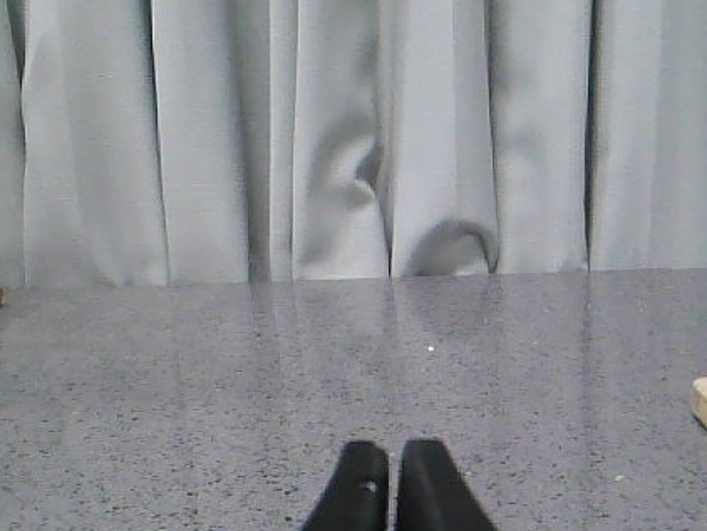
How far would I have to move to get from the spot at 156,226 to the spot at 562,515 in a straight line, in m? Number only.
0.501
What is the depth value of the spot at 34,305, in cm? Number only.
69.5
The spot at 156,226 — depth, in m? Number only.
0.740
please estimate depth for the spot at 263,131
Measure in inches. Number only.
28.8
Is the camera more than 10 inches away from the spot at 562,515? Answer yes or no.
Yes
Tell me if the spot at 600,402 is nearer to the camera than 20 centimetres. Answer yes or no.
No
